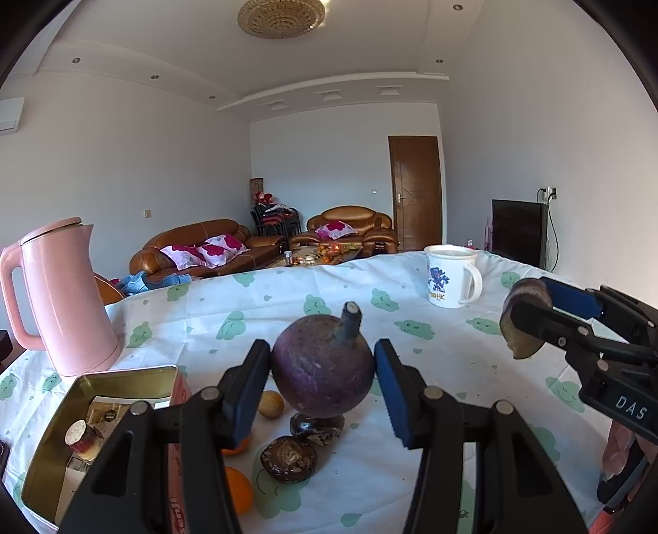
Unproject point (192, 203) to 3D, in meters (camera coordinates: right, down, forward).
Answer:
(-1.766, -1.063, 2.983)

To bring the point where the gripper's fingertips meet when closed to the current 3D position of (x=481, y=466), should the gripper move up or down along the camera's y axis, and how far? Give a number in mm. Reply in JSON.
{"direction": "down", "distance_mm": 22}

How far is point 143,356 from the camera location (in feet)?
0.954

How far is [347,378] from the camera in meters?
0.098

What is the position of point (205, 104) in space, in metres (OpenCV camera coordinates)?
(-1.820, -2.755, 2.876)

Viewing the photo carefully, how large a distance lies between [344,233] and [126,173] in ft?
9.522

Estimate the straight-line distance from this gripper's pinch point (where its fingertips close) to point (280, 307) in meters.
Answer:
0.299

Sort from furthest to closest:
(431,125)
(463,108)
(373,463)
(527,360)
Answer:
(431,125) > (463,108) > (527,360) > (373,463)

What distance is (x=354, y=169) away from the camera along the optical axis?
3.981 meters

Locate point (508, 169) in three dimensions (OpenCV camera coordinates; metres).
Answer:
(1.770, -1.058, 1.725)

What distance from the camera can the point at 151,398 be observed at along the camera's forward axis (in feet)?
0.692

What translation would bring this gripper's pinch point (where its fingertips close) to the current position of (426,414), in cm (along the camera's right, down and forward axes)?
(3.4, 0.8, -6.2)

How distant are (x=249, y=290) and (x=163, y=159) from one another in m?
3.085

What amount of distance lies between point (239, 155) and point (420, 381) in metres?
4.767

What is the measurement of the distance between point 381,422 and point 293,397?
13.3 centimetres

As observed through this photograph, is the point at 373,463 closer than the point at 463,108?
Yes

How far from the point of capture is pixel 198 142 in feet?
9.611

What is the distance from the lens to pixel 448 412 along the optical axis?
64mm

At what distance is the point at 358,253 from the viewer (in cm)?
250.5

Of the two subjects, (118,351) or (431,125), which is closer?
(118,351)

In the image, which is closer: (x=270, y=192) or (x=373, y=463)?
(x=373, y=463)

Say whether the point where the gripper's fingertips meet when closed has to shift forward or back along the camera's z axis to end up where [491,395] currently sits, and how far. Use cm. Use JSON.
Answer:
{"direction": "forward", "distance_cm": 6.1}

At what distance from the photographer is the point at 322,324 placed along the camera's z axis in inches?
4.28

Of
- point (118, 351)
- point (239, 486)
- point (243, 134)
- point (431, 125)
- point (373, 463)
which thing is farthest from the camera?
point (243, 134)

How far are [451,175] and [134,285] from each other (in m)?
4.184

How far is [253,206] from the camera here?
4.445m

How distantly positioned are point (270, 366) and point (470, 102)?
11.497 ft
